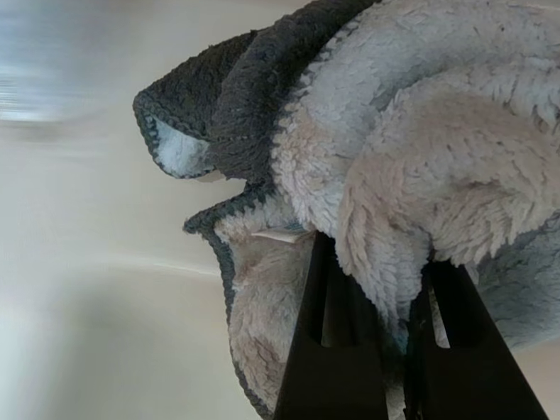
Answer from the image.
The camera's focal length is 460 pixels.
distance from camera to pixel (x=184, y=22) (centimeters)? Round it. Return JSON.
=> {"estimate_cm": 19}
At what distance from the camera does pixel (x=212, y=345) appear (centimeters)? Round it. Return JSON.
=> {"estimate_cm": 19}
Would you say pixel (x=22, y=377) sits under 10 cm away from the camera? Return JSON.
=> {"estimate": false}
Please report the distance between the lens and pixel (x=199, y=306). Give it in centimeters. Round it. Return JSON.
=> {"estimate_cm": 19}
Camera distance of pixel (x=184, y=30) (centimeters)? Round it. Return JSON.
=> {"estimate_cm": 19}
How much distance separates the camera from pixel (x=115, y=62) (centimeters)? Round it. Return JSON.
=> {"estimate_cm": 21}
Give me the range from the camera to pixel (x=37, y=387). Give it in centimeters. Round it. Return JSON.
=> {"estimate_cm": 21}
